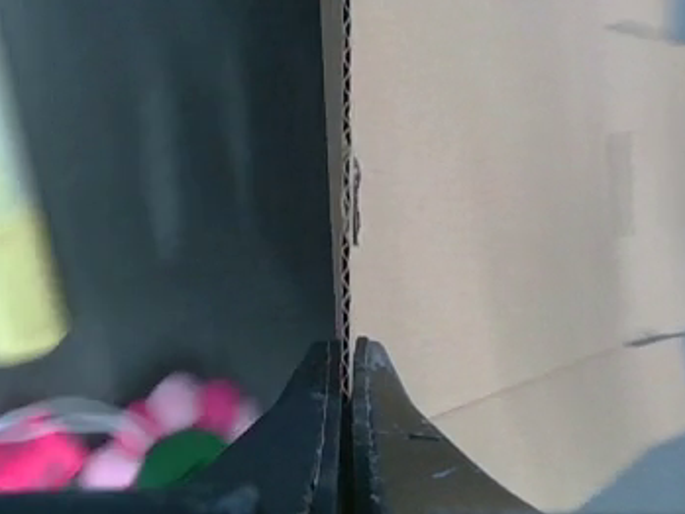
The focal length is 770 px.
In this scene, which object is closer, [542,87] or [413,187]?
[413,187]

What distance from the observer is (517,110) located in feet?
1.212

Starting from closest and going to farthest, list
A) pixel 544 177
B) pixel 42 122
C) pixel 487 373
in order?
pixel 42 122
pixel 487 373
pixel 544 177

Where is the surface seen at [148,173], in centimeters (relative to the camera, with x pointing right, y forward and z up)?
(-6.6, 26.0, 2.8)

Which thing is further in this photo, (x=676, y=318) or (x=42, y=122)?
(x=676, y=318)

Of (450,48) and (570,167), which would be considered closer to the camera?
(450,48)

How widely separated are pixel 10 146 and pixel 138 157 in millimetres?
42

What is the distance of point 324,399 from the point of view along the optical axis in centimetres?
10.9

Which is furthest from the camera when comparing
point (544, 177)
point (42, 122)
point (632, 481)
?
point (632, 481)

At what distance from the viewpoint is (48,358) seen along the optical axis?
0.239 metres

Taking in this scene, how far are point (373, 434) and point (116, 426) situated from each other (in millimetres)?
171

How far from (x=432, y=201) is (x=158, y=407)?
0.149 meters

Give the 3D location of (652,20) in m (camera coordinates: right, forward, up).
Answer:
(0.178, 0.439, 0.136)

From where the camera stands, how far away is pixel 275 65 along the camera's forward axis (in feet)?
0.951

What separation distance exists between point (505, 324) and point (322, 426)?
0.275 metres

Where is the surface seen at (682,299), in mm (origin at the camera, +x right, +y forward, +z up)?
(201, 453, -25)

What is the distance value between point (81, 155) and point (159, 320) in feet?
0.198

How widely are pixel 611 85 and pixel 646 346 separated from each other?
146 mm

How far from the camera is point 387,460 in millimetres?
87

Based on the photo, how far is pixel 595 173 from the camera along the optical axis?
40.5cm

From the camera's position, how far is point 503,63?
0.364 metres

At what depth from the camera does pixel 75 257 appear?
0.245 meters

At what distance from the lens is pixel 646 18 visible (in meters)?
0.436
